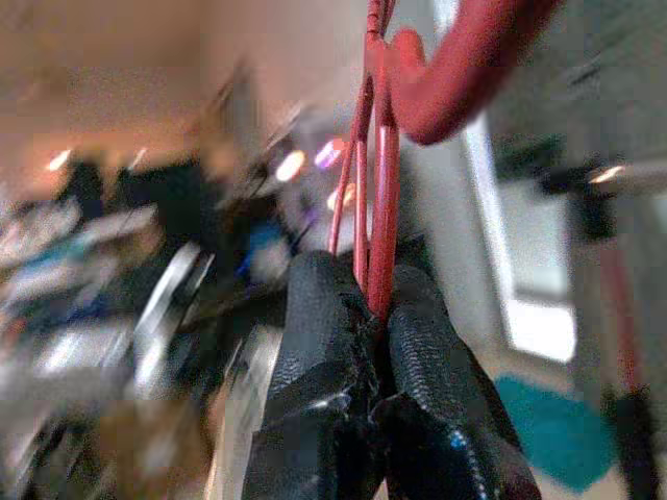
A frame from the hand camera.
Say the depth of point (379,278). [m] 0.076
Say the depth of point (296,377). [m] 0.061
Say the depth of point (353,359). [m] 0.062
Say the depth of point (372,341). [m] 0.068
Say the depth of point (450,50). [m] 0.073
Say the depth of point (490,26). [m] 0.070
